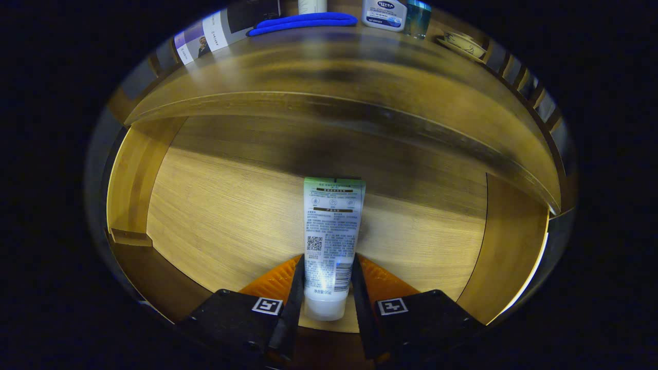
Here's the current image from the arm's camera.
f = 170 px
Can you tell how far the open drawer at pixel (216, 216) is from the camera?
0.146 m.

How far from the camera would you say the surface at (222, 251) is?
0.142 m.

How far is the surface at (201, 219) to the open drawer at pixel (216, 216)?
0.028 m.

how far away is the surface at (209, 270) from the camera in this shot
0.138 m.

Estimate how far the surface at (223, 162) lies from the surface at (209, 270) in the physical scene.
0.146 m.

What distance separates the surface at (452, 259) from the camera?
0.132 m.

